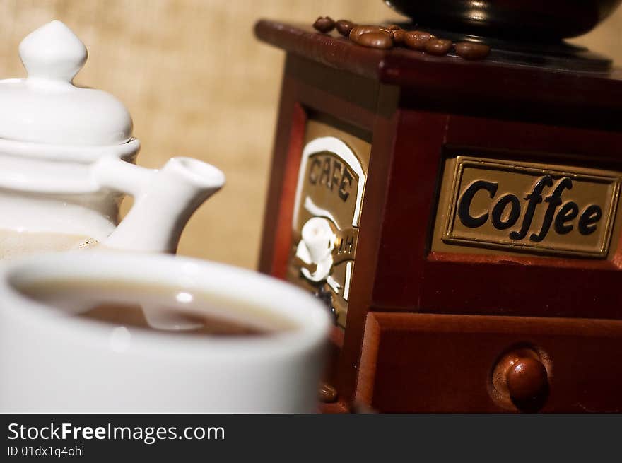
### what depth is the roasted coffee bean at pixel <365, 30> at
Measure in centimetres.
around 39.8 cm

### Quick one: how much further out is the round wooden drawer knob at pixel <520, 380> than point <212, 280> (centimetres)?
around 10.4 cm

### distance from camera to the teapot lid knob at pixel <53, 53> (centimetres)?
around 35.4 cm

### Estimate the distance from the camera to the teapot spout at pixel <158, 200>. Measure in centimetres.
around 33.3 cm

